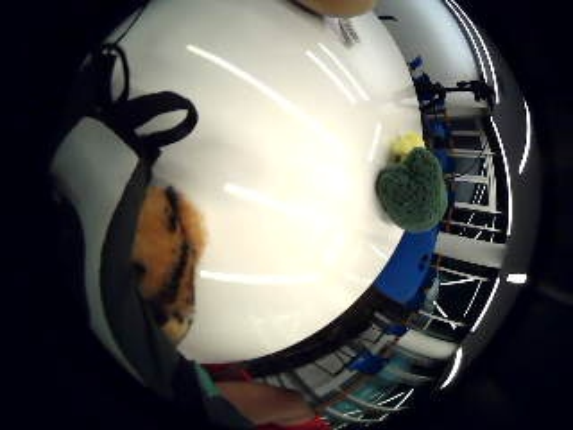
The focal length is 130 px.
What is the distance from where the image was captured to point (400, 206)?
13.5 cm

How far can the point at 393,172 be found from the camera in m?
0.133

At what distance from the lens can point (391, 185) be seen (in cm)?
13.5

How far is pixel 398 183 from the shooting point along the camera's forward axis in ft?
0.417

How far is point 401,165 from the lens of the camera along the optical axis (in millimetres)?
129
